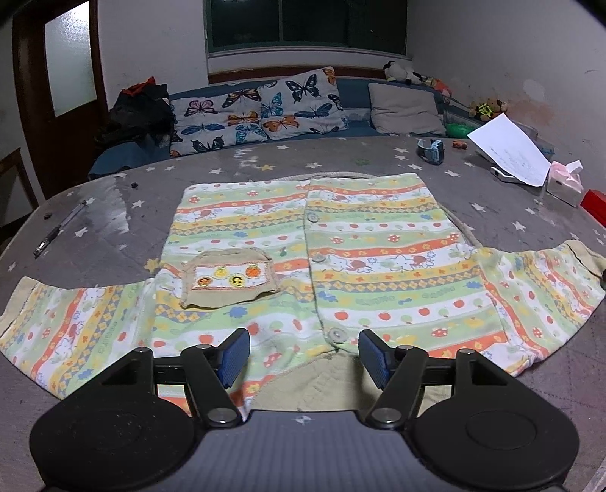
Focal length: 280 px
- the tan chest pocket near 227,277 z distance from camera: 9.5 inches
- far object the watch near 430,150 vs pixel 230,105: pixel 230,105
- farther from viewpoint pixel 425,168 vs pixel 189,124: pixel 189,124
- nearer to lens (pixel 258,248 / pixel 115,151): pixel 258,248
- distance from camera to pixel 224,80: 69.3 inches
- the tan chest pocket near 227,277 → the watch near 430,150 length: 17.0 inches
